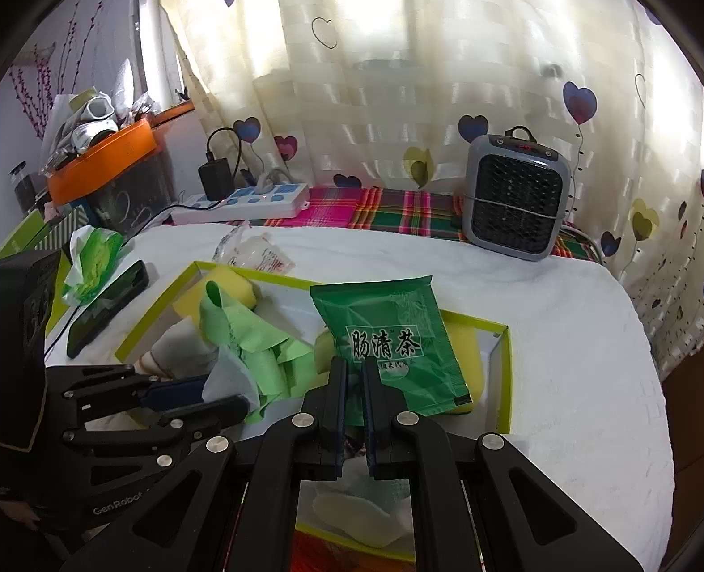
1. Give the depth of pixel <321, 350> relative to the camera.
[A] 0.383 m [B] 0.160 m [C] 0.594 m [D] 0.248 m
[B] 0.160 m
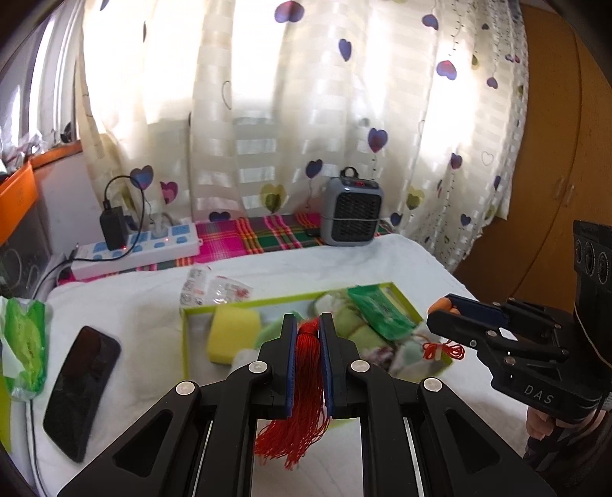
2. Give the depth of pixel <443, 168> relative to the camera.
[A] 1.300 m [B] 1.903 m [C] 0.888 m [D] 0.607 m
[D] 0.607 m
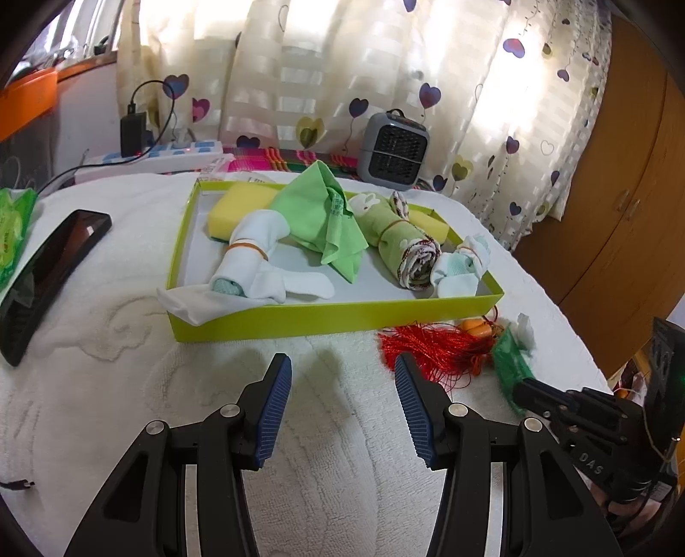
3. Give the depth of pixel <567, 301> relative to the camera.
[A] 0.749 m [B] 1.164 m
[A] 0.749 m
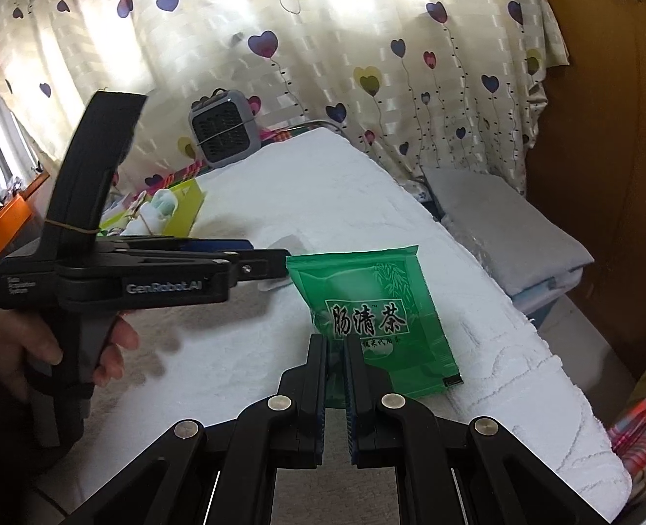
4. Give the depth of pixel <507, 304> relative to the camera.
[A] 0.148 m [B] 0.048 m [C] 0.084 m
[A] 0.148 m
